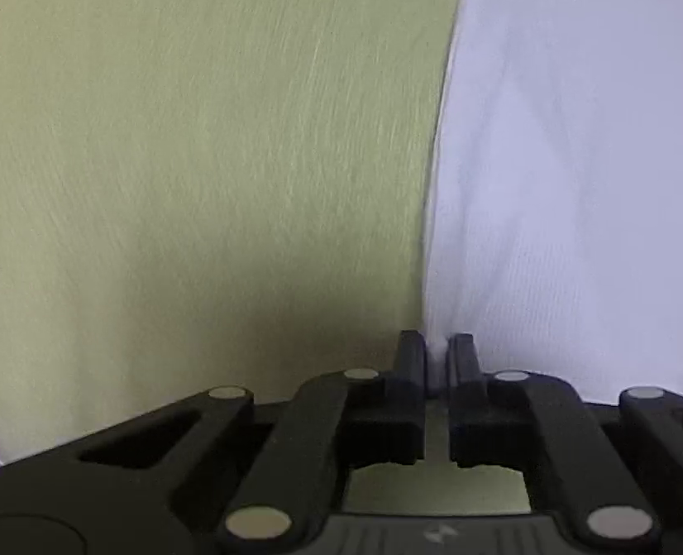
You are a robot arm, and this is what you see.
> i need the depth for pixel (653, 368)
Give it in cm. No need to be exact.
19 cm.
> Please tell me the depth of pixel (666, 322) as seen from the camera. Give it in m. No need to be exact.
0.19 m.
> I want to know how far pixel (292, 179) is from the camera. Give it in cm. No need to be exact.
20 cm.
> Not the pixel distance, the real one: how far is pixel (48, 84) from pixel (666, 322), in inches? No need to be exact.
9 in.
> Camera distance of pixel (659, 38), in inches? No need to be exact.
10 in.
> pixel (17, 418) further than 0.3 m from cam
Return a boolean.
False
